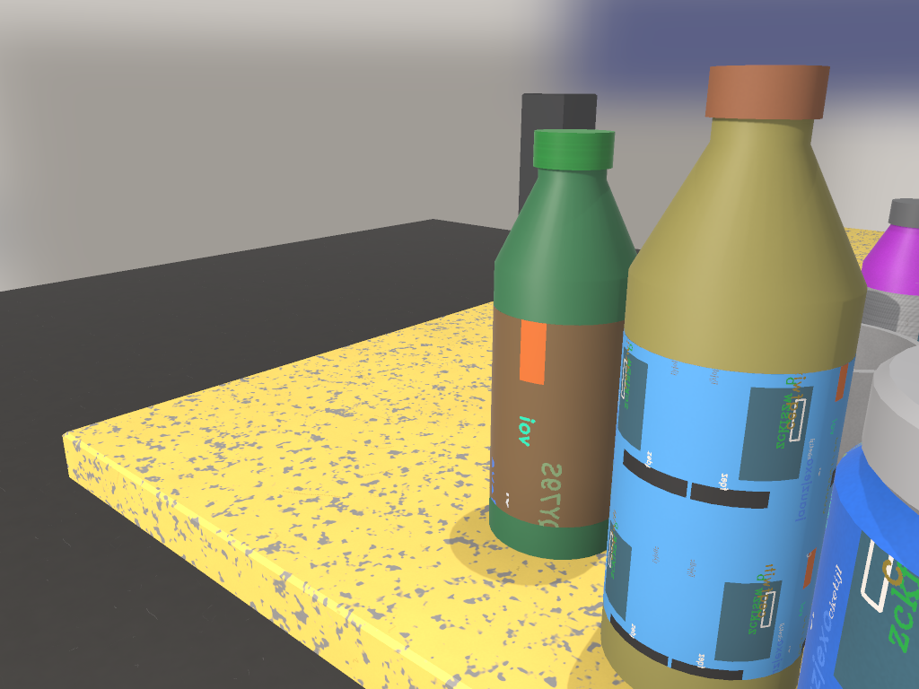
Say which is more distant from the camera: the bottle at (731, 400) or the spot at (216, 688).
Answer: the spot at (216, 688)
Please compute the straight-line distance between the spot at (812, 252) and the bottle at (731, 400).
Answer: 43 mm
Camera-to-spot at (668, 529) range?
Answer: 222 mm
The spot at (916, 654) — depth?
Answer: 106 mm
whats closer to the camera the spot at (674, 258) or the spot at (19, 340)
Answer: the spot at (674, 258)
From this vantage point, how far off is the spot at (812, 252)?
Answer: 196 mm
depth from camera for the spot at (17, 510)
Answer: 1985 mm
